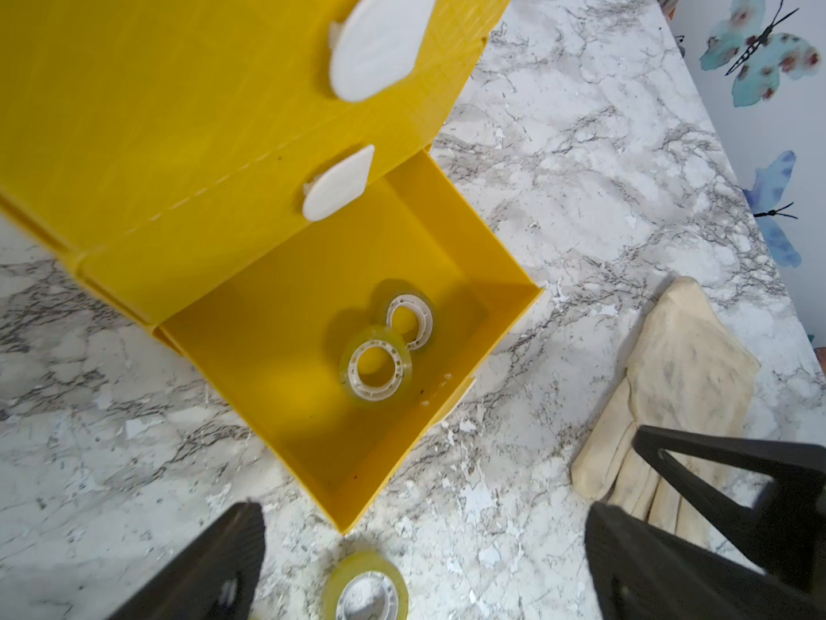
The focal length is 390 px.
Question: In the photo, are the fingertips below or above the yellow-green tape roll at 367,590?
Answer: Above.

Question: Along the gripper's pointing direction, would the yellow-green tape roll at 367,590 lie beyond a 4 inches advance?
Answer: No.

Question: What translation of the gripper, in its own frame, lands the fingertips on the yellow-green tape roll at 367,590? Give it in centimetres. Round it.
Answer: Left: 3 centimetres / down: 17 centimetres / forward: 8 centimetres.

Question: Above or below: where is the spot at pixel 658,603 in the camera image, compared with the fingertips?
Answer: Below.

